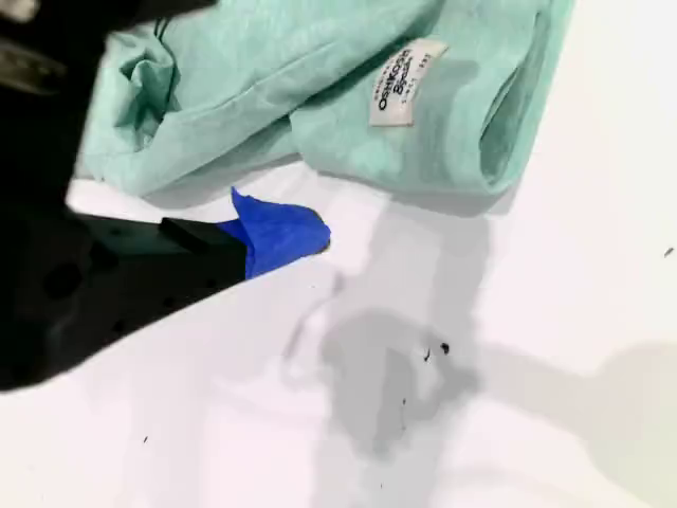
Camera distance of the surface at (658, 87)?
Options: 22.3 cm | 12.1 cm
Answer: 12.1 cm
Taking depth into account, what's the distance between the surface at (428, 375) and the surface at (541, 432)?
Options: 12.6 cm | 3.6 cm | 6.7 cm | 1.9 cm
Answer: 3.6 cm
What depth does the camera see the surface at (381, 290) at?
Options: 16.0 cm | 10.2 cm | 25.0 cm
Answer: 16.0 cm
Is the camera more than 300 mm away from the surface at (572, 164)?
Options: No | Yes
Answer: No
